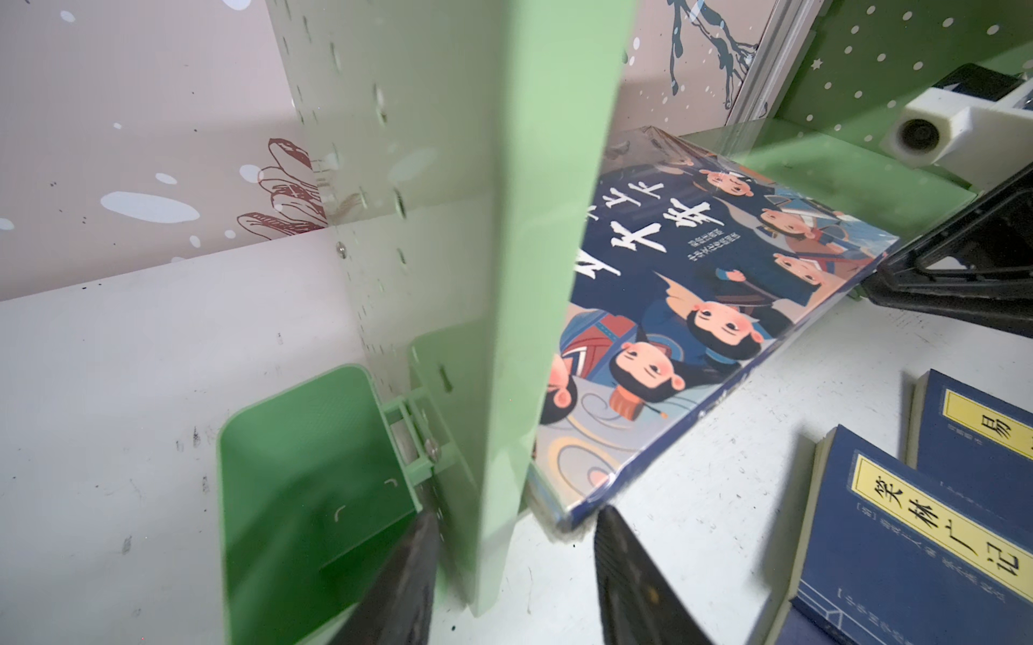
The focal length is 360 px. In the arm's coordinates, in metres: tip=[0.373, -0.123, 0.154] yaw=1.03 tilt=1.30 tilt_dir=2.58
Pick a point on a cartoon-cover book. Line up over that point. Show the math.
Cartoon-cover book: at (712, 256)
Spot straight below the gripper: (511, 524)
Gap right in the image: about 0.092 m
Gap up in the image: about 0.103 m
Image right, in the arm's axes = (cos(yaw), sin(yaw)) = (cos(1.03), sin(1.03)) = (0.515, 0.857)
Image up, in the arm's axes = (-sin(yaw), cos(yaw)) = (-0.857, 0.515)
Move = gap right * image right + gap up * image up = 0.092 * (0.515, 0.857) + 0.103 * (-0.857, 0.515) = (-0.041, 0.132) m
Goal = tip + move = (0.373, -0.123) + (-0.041, 0.132) = (0.332, 0.009) m
Length of the move = sqrt((-0.041)^2 + 0.132^2) = 0.138 m
Already lined up (within 0.02 m)? 0.138 >= 0.02, so no
